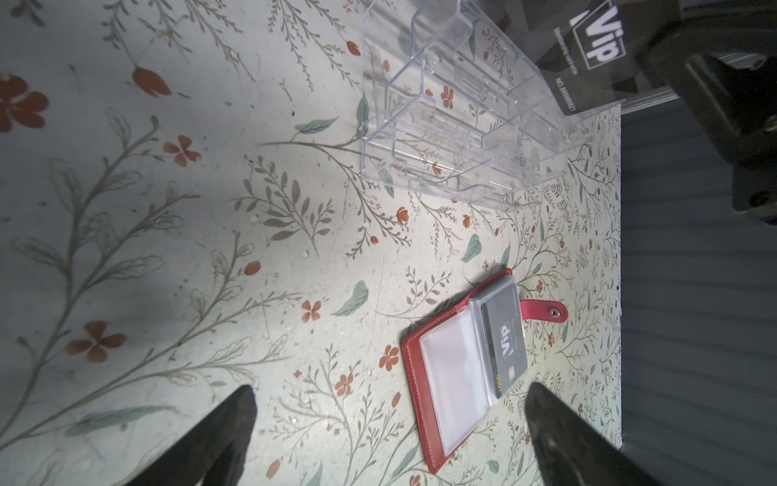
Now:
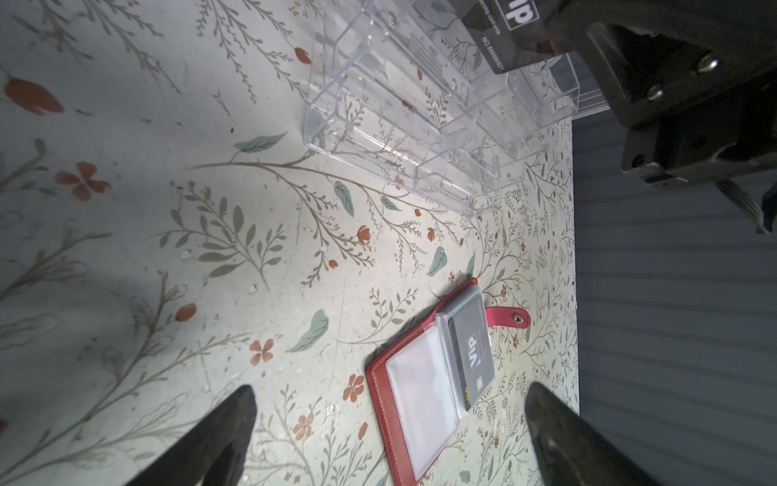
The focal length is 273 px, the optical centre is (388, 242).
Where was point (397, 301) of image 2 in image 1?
[431, 282]
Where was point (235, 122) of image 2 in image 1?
[296, 107]
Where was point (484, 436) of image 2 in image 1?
[514, 430]
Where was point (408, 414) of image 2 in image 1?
[439, 390]
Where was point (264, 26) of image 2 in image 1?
[321, 22]
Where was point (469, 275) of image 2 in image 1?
[503, 265]
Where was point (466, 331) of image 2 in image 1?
[499, 319]
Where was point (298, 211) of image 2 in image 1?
[345, 189]
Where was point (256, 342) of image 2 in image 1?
[307, 301]
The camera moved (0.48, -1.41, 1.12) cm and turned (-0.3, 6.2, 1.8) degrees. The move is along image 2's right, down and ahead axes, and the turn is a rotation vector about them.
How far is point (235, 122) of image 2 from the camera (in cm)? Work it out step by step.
Match in image 1: (296, 107)
Lens distortion: small, but non-square pixels can throw off triangulation
Estimated depth ≈ 12.9 cm
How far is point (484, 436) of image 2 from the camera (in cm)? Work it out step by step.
Match in image 1: (514, 430)
Lens distortion: small, but non-square pixels can throw off triangulation
Estimated depth ≈ 29.8 cm
